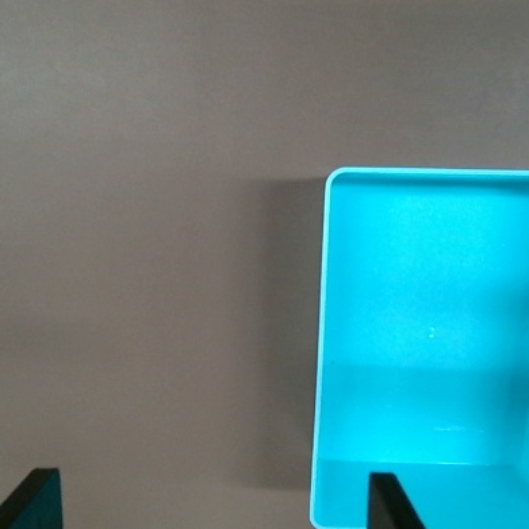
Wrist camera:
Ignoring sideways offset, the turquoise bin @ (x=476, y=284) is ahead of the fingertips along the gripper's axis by 0.345 m.
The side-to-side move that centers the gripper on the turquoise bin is 0.230 m right.
